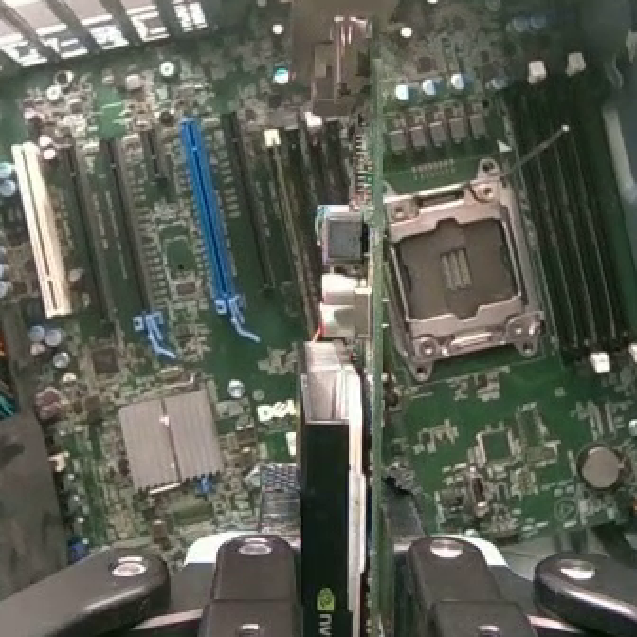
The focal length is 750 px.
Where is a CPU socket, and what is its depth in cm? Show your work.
Pixel: (465, 292)
Opposite edges: (437, 187), (474, 352)
Size in pixels = sqrt((474 - 437)^2 + (352 - 187)^2) = 169 px
True size ≈ 8.5 cm
Depth = focal length * true size / size in pixels = 750 * 8.5 / 169 = 37.7 cm
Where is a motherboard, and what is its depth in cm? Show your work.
Pixel: (179, 220)
Opposite edges: (8, 348), (623, 220)
Size in pixels = sqrt((623 - 8)^2 + (348 - 220)^2) = 628 px
True size ≈ 31.2 cm
Depth = focal length * true size / size in pixels = 750 * 31.2 / 628 = 37.3 cm
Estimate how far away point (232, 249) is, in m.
0.38
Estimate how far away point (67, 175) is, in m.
0.37
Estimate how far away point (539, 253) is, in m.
0.38
